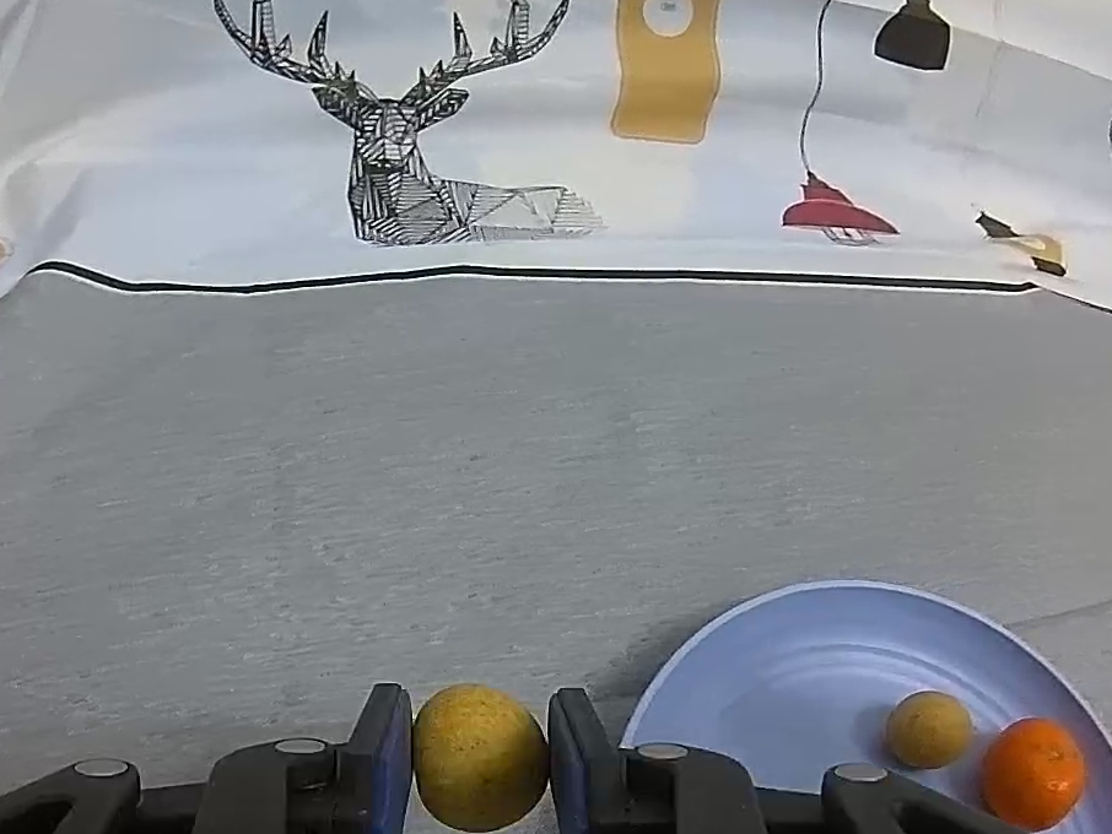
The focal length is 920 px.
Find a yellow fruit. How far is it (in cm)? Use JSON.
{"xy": [481, 756], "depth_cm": 13.2}
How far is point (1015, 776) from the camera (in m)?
0.25
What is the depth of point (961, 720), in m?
0.26
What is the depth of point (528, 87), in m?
0.47
